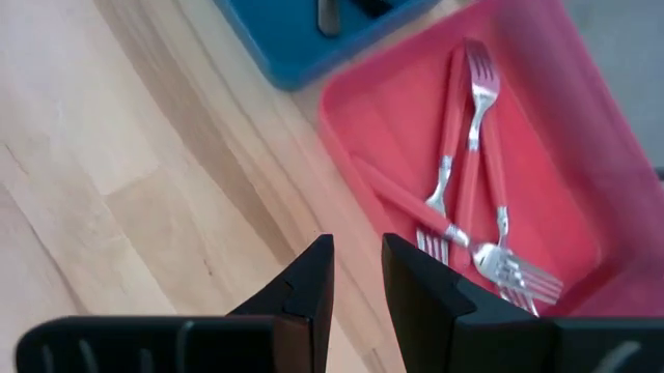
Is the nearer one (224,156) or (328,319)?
(328,319)

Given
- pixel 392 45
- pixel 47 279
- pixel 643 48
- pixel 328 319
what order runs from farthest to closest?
pixel 643 48
pixel 392 45
pixel 47 279
pixel 328 319

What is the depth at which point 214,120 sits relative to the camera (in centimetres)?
24.9

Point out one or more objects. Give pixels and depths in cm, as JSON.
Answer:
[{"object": "red tray", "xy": [581, 135], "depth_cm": 26.6}, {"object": "blue tray", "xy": [301, 47], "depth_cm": 26.5}, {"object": "wooden table", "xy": [126, 187], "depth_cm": 23.5}]

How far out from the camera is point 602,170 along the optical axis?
0.878 feet

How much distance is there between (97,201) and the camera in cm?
23.1

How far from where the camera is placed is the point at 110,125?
23.5cm

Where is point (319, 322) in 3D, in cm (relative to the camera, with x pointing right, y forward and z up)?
(-0.2, 6.6, -2.7)

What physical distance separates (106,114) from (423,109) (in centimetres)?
24.0

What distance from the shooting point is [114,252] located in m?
0.231

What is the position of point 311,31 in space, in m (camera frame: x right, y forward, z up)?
(-0.015, 0.267, 0.125)

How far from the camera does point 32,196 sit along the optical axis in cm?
22.4

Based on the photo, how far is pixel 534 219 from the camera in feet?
0.958

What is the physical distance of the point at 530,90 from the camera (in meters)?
0.285

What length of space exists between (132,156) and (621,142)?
354mm

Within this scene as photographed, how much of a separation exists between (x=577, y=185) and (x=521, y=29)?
14.3cm

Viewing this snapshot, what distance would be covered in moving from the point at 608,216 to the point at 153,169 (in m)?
0.369
